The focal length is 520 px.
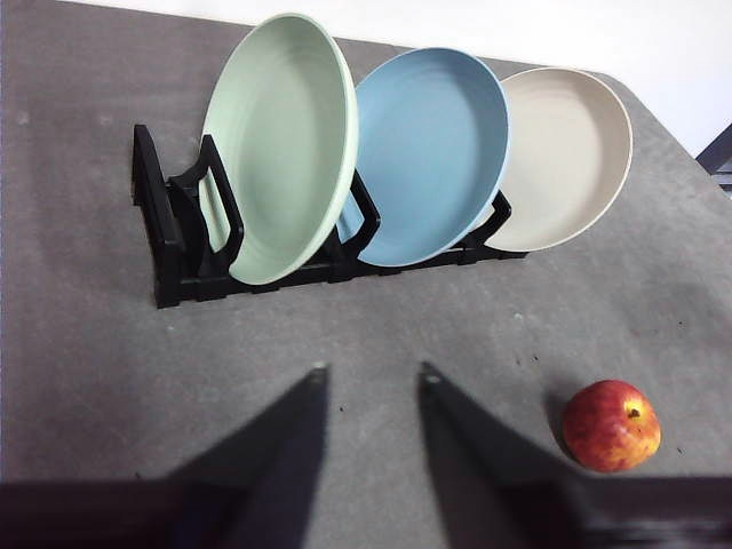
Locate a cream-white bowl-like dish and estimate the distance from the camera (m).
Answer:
(563,140), 0.546 m

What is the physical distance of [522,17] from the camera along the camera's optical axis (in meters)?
0.835

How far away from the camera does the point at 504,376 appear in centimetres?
48.3

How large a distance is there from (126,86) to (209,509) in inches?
22.61

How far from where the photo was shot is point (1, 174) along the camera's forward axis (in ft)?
1.381

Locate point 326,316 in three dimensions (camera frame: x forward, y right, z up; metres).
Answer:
(0.454, -0.042, -0.036)

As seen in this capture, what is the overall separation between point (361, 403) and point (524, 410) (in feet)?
0.510

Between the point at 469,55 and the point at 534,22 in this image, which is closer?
the point at 469,55

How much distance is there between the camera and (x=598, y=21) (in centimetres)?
89.4

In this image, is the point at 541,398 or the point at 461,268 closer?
the point at 541,398

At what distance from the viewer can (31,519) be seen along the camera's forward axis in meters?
0.052

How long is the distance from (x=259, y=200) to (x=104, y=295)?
0.446 ft

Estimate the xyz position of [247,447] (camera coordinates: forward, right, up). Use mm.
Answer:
(88, -22, -29)

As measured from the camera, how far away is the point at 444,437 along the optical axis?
0.334ft

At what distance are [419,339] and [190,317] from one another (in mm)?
198

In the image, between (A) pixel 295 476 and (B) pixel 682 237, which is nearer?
(A) pixel 295 476

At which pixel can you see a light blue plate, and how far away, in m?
(429,154), 0.471 m

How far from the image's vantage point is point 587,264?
632 millimetres

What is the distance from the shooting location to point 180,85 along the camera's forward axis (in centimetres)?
56.6
